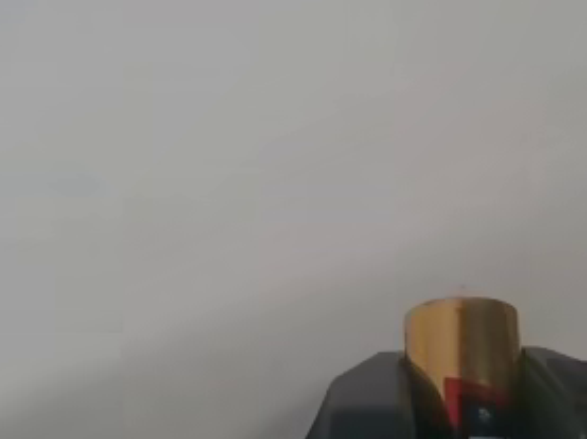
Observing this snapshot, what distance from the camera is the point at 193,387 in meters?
0.13

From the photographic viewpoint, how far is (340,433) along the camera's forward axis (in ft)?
0.24

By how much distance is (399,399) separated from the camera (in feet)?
0.26

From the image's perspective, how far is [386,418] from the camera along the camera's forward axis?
0.247ft

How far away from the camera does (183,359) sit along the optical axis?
0.13 meters

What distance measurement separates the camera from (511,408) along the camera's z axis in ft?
0.29

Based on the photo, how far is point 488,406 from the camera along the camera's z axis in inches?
3.41

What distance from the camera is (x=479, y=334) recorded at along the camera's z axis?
0.301 feet
